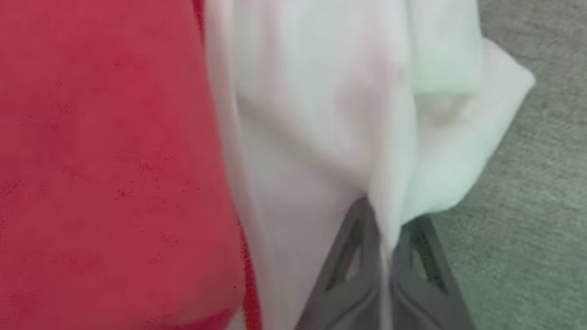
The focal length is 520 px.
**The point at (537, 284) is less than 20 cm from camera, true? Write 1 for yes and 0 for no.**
1

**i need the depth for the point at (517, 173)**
9.7 cm

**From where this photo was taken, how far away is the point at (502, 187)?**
9.7 cm

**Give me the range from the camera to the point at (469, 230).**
9.8 cm

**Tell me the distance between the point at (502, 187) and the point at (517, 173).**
0.4 cm

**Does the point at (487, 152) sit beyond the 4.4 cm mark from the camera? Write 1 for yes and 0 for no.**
1

